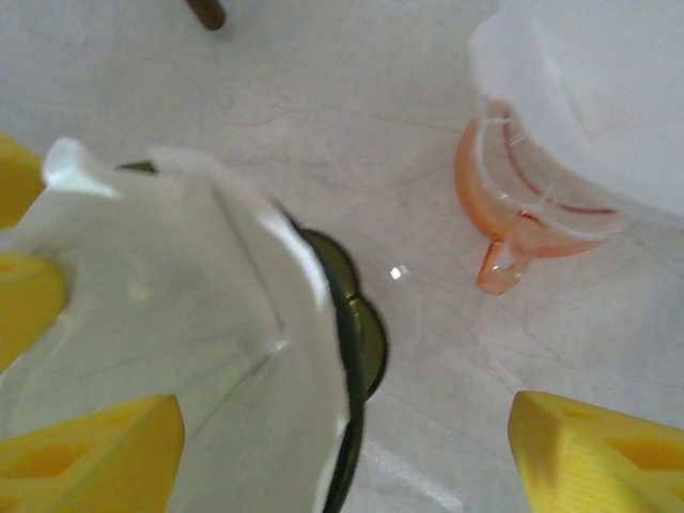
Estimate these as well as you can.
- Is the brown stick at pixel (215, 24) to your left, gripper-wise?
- Yes.
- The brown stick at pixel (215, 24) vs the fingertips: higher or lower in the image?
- Higher.
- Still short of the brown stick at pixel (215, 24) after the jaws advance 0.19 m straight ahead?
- Yes.
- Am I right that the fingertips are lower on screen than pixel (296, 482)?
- No.
